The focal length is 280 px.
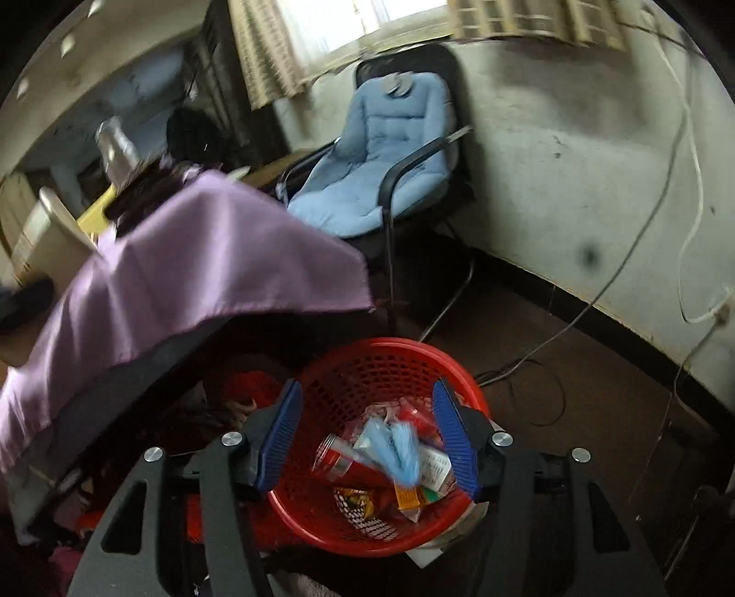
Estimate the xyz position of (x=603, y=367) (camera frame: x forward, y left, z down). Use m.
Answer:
(0.686, -0.774, 0.180)

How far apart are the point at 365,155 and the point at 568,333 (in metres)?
0.982

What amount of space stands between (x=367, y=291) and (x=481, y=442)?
0.758 ft

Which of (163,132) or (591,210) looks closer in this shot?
(591,210)

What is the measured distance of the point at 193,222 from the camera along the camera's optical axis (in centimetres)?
18.5

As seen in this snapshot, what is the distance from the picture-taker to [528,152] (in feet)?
1.981

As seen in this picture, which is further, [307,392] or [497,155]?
[497,155]

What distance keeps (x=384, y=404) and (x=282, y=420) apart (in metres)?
0.273

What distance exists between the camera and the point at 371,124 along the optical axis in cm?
83.8

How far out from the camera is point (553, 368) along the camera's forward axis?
76.0cm

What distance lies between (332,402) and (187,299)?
0.203m

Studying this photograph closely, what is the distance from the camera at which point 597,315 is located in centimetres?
70.8

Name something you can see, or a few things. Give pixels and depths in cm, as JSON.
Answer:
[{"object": "blurred mask", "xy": [406, 457], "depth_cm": 24.6}, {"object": "dark floor", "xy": [574, 381], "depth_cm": 70.2}, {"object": "basket", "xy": [322, 528], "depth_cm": 19.6}]

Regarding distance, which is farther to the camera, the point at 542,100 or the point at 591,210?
the point at 591,210

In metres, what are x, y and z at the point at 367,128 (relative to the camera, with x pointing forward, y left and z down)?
(0.860, 0.009, -0.664)

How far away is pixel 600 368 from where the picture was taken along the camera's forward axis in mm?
688

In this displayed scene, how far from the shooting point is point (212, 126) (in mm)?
1872

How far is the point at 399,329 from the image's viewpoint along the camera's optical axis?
1.029 m
